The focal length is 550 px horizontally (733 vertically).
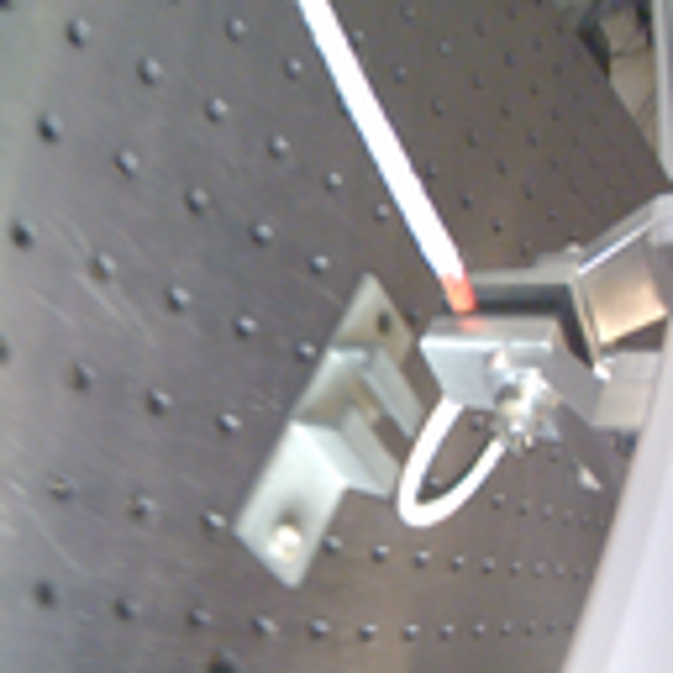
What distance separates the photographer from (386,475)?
19.4 cm

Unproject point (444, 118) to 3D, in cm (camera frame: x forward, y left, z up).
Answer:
(25.2, -5.4, 7.8)

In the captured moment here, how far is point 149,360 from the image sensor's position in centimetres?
16.7

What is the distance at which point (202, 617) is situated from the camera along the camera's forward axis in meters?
0.172

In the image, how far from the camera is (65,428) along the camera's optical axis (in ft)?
0.507

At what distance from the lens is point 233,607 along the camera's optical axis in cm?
17.8

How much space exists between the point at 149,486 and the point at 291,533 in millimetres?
53

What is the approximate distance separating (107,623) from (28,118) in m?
0.121

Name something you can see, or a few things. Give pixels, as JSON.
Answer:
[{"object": "cable", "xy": [391, 165]}, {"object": "fixture", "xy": [328, 444]}]

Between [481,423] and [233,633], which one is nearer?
[233,633]

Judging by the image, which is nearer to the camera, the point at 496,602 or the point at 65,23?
the point at 65,23

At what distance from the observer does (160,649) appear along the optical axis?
0.539ft

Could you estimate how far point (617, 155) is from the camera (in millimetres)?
362

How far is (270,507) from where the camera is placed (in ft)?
0.611

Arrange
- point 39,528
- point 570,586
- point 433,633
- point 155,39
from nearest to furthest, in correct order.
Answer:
point 39,528
point 155,39
point 433,633
point 570,586

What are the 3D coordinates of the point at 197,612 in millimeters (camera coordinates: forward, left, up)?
(171, 45, -69)

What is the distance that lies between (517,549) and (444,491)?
0.217ft

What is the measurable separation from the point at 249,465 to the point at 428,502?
89mm
